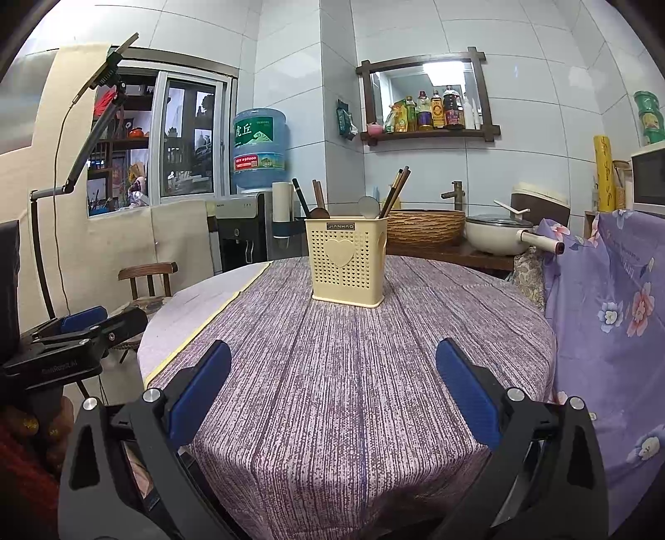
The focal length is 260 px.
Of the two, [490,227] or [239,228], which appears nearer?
[490,227]

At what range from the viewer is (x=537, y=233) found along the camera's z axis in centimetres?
65.6

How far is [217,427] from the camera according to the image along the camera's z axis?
182 millimetres

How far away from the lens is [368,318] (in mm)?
401

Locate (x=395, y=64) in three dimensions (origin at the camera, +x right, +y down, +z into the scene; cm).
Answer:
(35.8, -116.4, 108.5)

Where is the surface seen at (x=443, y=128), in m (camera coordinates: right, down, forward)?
(0.545, -0.693, 1.047)

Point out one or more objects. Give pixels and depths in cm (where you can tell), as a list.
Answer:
- floral purple cloth (615, 316)
- pan (499, 239): 73.0 cm
- basin (426, 227): 90.9 cm

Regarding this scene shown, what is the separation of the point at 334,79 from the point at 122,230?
122.8cm

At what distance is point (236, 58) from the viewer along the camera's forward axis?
1.046m

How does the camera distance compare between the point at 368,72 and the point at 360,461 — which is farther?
the point at 368,72

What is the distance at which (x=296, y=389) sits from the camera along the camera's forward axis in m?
0.244

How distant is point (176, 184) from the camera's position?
1024 millimetres

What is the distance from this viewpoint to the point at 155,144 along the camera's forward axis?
84.2cm

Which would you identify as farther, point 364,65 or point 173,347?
point 364,65

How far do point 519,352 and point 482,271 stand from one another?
63.1cm

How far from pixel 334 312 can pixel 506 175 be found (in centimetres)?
117.5

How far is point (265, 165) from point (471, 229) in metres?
0.887

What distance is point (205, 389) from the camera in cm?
8.1
